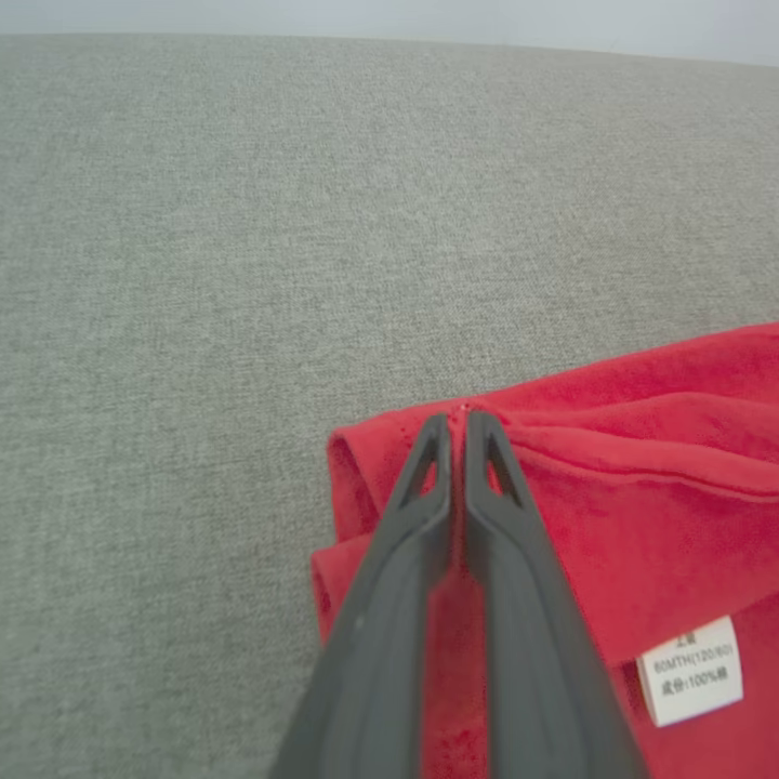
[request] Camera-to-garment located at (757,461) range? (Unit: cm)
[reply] 12.9 cm
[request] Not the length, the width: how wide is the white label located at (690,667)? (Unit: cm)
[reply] 1.6 cm
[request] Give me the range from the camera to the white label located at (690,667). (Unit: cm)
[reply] 11.2 cm
